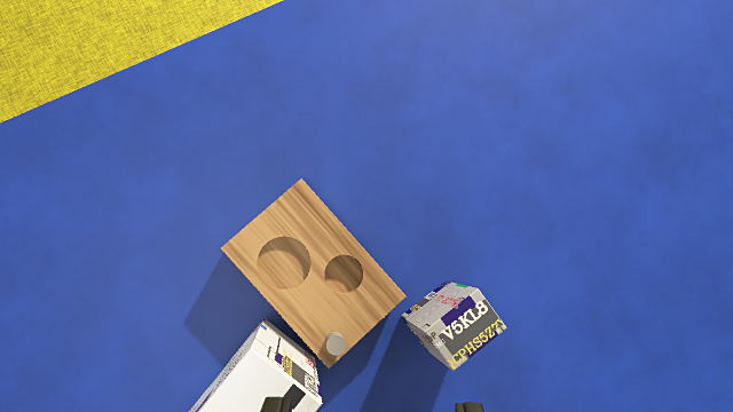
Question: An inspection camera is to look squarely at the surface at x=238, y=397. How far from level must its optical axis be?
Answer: 90 degrees

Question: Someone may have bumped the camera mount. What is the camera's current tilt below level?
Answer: 82 degrees

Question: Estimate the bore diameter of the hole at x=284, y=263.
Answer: 4 centimetres

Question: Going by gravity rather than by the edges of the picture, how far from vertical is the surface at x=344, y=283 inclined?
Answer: 90 degrees

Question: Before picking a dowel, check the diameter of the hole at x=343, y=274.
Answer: 3 centimetres

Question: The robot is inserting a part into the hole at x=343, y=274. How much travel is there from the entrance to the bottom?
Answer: 1 centimetre

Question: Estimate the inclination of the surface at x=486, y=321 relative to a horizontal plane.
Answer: 0 degrees

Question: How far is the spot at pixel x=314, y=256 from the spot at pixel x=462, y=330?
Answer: 12 centimetres

